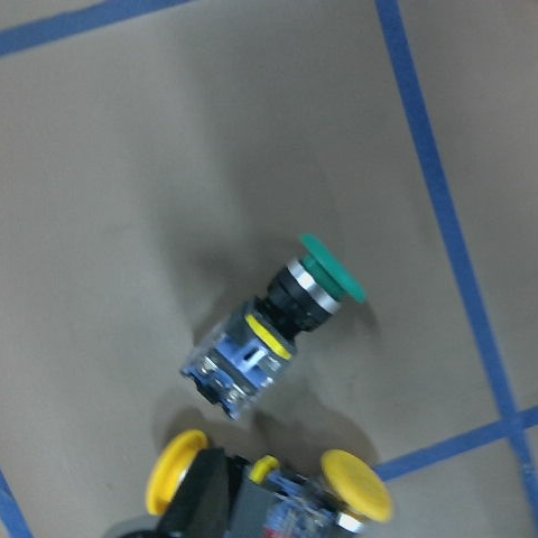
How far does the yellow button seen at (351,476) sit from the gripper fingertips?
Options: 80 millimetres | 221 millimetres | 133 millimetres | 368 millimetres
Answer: 80 millimetres
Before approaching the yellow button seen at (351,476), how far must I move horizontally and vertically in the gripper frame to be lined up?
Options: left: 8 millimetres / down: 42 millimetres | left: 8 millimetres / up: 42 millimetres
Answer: left: 8 millimetres / down: 42 millimetres
